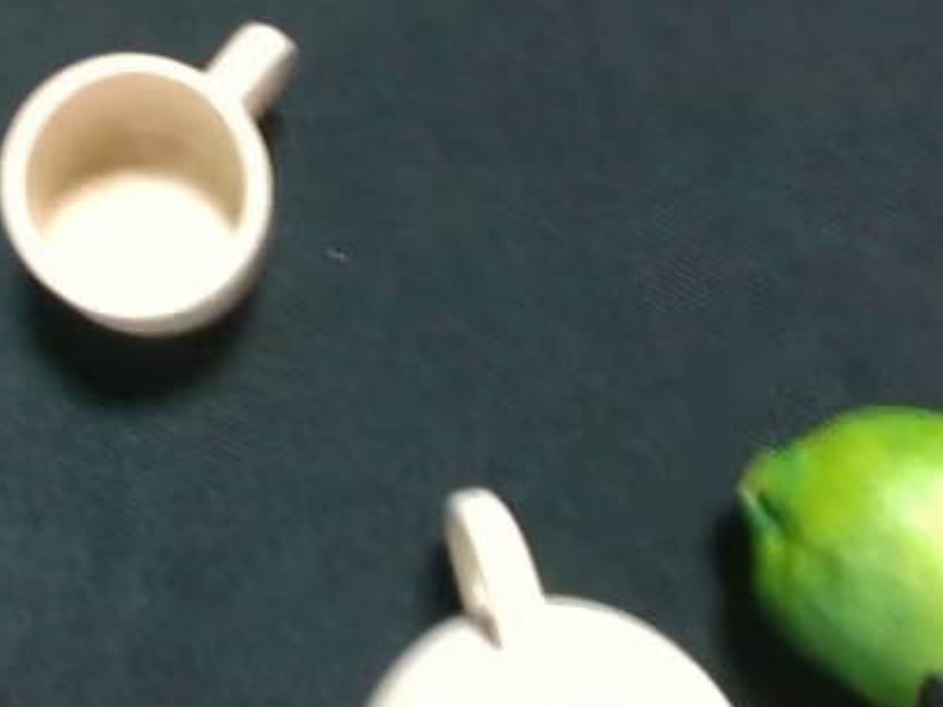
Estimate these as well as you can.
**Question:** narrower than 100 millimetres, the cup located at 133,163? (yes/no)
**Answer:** yes

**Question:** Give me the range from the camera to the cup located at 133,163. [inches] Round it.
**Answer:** around 13 inches

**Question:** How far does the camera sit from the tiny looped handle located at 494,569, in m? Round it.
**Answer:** around 0.28 metres

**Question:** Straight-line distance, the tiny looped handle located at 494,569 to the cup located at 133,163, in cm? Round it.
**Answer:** around 12 centimetres

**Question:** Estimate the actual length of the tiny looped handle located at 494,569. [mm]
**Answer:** around 34 millimetres

